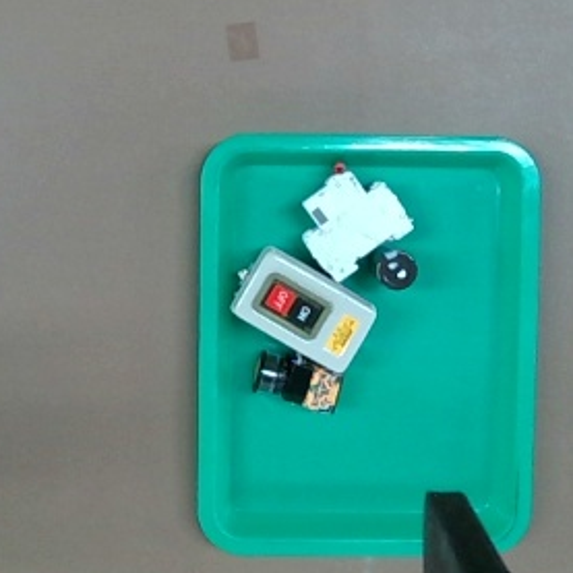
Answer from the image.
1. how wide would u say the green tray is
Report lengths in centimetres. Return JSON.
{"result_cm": 26.3}
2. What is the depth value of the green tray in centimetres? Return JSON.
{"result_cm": 65.1}
